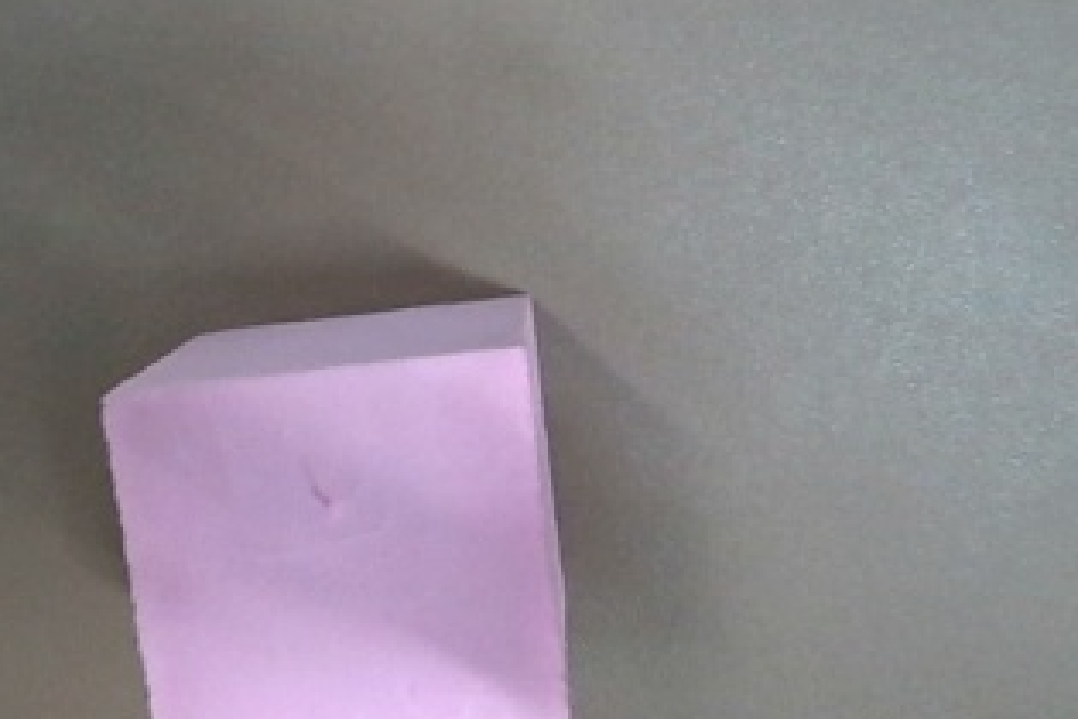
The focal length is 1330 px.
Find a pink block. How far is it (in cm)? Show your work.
Location: (337, 491)
Edges: (126, 561), (551, 514)
Span in pixels = √((551 - 126)² + (561 - 514)²) = 428 px
Real span ≈ 6.4 cm
Distance = focal length × real span / span in pixels = 1330 × 6.4 / 428 = 19.9 cm
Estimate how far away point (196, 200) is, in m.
0.249
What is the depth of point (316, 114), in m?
0.245
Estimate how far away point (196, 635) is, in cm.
19.9
